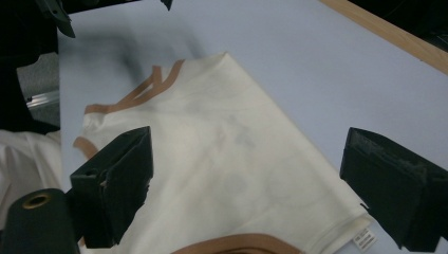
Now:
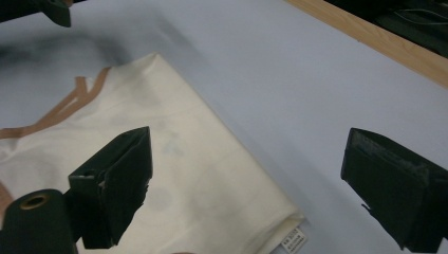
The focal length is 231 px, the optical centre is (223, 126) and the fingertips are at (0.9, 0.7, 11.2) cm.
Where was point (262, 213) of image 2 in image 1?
[334, 209]
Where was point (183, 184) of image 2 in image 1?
[256, 173]
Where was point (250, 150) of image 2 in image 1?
[320, 150]
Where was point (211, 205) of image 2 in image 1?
[286, 195]
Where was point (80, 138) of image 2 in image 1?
[159, 120]
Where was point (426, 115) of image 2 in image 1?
out of view
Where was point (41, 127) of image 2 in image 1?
[123, 107]
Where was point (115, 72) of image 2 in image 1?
[188, 65]
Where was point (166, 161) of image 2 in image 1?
[239, 151]
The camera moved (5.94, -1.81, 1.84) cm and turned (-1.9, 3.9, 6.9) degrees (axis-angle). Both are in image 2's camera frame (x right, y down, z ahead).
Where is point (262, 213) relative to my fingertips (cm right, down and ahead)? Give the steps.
Match in image 1: (334, 209)
Lens distortion: small
With the camera's turn undone = (334, 209) rotated by (1.9, -3.9, -6.9) degrees = (322, 186)
Parallax in x = 322 - 262 = 60 px
Pixels from centre = 322 - 223 = 99 px
Depth = (focal length × move right - pixels from centre × move ahead) / parallax = (231 × 5.94 - 99 × 1.84) / 60 = (1372.14 - 182.16) / 60 = 1189.98 / 60 = 19.8 cm
Right of the camera = (x - centre x) × depth / focal length = (262 - 223) × 19.8 / 231 = 3.3 cm
Down from the camera = (y - centre y) × depth / focal length = (213 - 126) × 19.8 / 231 = 7.5 cm
From the fingertips = (right, down, depth) - fingertips = (3.3, 7.5, 19.8) - (0.9, 0.7, 11.2) = (2.4, 6.8, 8.6) cm
Is that point where the fingertips would close? no
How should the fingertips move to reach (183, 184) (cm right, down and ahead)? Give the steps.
Match in image 1: (256, 173)
Lens distortion: small
With the camera's turn undone = (256, 173) rotated by (1.9, -3.9, -6.9) degrees = (245, 161)
Parallax in x = 245 - 183 = 62 px
Pixels from centre = 245 - 223 = 22 px
Depth = (focal length × move right - pixels from centre × move ahead) / parallax = (231 × 5.94 - 22 × 1.84) / 62 = (1372.14 - 40.48) / 62 = 1331.66 / 62 = 21.5 cm
Right of the camera = (x - centre x) × depth / focal length = (183 - 223) × 21.5 / 231 = -3.7 cm
Down from the camera = (y - centre y) × depth / focal length = (184 - 126) × 21.5 / 231 = 5.4 cm
From the fingertips = (right, down, depth) - fingertips = (-3.7, 5.4, 21.5) - (0.9, 0.7, 11.2) = (-4.6, 4.7, 10.3) cm
Is that point where the fingertips would close? no
